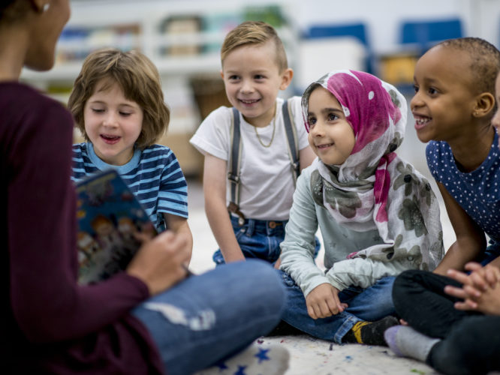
**What's farther from the viewpoint: the pink and gray hijab at (378,174) or the boy with short blonde hair?**
The boy with short blonde hair.

**What's farther from the viewpoint: the girl wearing hijab at (356,212) or pixel (239,107)?**
Pixel (239,107).

**Q: distance between the girl in polka dot top at (465,145) and the pink and gray hijab at (378,174)? No need to be exact.**
0.2 m.

**distance camera pixel (375,242)
No need to be exact.**
2.3 m.

**I'd like the distance from the camera to pixel (420,237). No need to be exact.**
2.2 m.

**I'd like to know the distance between the girl wearing hijab at (356,212) and the boy with short blonde hair at (253,147). No need to be exact.**
0.5 m.

**Compute the depth of the girl in polka dot top at (465,145) in camera coordinates. No need to be exact.**
2.2 m.

